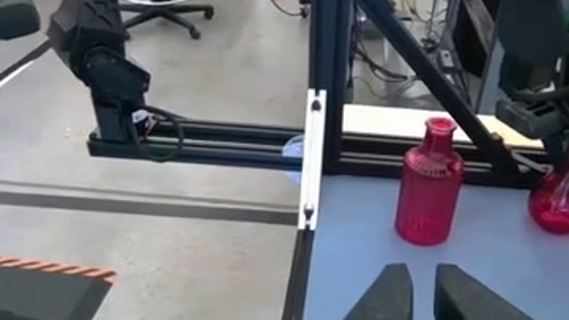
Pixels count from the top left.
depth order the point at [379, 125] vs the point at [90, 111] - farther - The point at [90, 111].
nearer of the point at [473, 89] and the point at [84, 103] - The point at [473, 89].
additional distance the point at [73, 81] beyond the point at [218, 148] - 2.11 m.
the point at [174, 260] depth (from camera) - 1.65 m.
